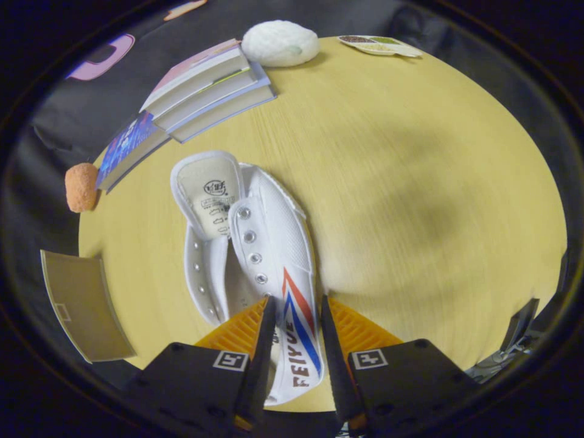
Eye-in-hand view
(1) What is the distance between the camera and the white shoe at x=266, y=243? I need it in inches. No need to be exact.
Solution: 6
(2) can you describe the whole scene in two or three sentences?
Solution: a fisheye view looks down at a round, light wood table, with a black gripper with orange fingers at a white lace-less sneaker that has red and blue stripes. around the table's edge are some books, a bumpy white object, an orange-pink lump and a flat brown piece that looks like cardboard. dark fabric surrounds much of the table.
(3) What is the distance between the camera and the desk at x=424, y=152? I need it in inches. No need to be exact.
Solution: 6
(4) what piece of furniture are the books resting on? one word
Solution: table
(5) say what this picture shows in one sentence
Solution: a gripper is reaching for a white feiyue sneaker on a round wooden table with books and a few other items around the edge.
